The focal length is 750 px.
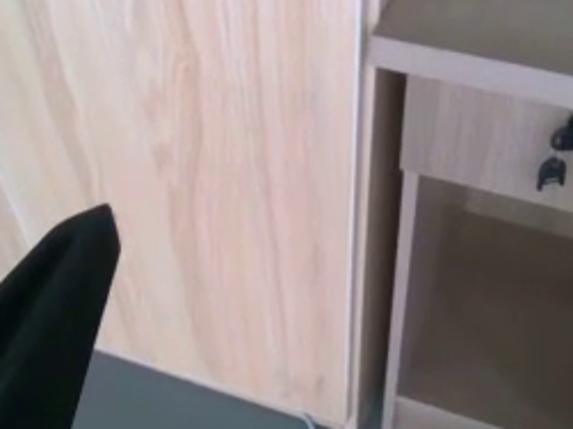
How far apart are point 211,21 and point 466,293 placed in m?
0.60

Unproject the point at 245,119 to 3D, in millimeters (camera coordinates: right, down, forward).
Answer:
(-35, -81, 667)

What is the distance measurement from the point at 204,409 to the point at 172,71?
574 millimetres

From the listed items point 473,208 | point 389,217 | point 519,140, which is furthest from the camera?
point 473,208

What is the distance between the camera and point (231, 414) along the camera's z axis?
1.06 m

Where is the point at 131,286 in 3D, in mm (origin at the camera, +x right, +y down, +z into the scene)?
(-186, 90, 916)

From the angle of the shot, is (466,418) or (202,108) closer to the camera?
(202,108)

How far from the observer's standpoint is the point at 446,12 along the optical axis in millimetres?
586

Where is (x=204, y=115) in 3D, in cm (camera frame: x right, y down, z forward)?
(-7.2, -8.6, 68.2)

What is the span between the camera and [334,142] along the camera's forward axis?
64.7 cm

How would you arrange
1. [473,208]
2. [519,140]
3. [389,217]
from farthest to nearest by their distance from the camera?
[473,208]
[389,217]
[519,140]

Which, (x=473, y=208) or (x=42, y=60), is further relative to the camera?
(x=473, y=208)

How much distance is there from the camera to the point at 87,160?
785mm

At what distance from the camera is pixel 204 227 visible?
0.79 m

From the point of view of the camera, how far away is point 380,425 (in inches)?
40.43

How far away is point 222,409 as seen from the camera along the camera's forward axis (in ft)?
3.50

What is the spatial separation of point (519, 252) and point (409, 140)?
528mm

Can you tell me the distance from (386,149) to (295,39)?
14.4 centimetres

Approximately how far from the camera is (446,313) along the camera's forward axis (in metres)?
1.03

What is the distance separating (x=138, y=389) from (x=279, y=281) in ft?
1.33

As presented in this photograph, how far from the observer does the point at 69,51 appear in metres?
0.69

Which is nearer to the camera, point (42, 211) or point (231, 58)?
point (231, 58)

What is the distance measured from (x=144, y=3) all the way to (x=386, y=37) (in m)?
0.20
